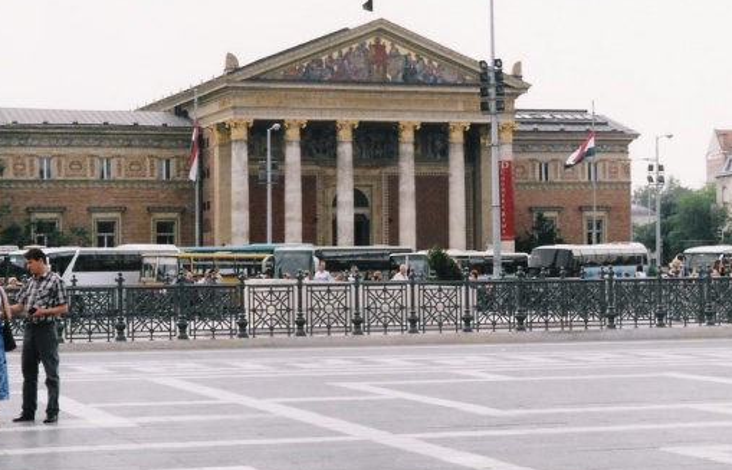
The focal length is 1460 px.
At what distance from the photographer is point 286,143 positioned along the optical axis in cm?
7710

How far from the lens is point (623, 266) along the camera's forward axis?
74187mm

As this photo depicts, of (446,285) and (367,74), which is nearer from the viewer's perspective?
(446,285)

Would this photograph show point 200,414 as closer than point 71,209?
Yes

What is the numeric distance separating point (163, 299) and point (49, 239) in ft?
160

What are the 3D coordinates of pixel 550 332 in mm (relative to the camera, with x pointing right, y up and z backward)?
(3868, -2055, -30677)

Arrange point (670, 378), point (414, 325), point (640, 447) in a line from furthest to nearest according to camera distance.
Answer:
point (414, 325) → point (670, 378) → point (640, 447)

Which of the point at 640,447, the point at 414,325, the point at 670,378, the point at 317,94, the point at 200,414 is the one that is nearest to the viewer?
the point at 640,447

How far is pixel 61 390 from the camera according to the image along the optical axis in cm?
1868

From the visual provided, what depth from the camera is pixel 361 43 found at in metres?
78.4

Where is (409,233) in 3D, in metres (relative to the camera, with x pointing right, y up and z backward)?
(2.31, 0.08, -78.29)

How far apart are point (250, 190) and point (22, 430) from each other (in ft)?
214

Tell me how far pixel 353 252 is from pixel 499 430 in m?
55.4

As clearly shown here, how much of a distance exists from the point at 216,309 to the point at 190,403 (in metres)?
13.6

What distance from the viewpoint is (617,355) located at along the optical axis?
25.3 meters

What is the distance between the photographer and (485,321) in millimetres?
31884

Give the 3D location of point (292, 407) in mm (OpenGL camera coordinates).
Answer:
(-813, -1913, -16234)

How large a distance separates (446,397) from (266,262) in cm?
4390

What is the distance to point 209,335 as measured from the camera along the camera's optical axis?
30.2m

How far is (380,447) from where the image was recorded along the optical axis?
12694 millimetres

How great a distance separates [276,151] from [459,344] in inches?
2012

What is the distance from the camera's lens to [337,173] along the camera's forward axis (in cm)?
7889
